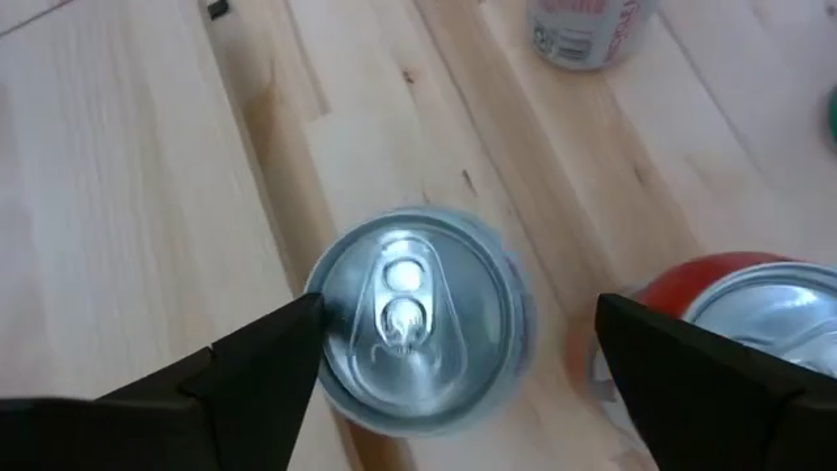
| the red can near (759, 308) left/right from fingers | right by 65 mm |
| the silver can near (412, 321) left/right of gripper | left |
